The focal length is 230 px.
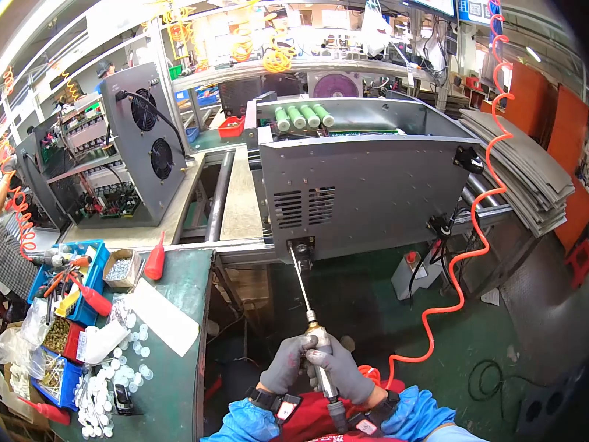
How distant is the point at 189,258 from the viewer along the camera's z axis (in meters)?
0.562

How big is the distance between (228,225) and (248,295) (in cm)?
46.9

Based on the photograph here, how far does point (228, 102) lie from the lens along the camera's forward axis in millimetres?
1282

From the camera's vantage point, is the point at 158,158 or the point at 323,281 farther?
the point at 323,281

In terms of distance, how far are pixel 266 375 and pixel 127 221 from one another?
745 millimetres

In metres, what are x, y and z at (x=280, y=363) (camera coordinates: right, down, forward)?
(-0.020, 0.254, 0.344)

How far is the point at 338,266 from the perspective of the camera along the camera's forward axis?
1324mm

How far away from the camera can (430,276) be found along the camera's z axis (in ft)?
4.079

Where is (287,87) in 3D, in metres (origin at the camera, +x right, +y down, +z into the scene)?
(-0.036, -1.105, 1.641)

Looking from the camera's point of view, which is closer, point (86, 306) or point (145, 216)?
point (86, 306)

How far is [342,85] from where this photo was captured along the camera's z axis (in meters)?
1.093

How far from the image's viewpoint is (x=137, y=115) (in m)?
0.507

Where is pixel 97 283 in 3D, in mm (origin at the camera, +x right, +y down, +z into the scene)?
(-552, 183, 441)

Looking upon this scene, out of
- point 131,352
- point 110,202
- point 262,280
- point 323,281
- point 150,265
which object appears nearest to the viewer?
point 131,352

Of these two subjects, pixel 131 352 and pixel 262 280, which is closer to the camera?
pixel 131 352

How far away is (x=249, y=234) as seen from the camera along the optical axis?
661mm

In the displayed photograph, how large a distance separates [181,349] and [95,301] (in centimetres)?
27.7

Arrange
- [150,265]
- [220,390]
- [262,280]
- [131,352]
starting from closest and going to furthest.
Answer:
[131,352]
[150,265]
[220,390]
[262,280]

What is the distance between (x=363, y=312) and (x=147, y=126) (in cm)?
144.7

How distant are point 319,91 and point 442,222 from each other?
0.945 metres

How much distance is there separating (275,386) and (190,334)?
0.697 feet

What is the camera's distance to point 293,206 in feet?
1.535

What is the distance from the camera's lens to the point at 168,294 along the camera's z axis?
0.484 metres
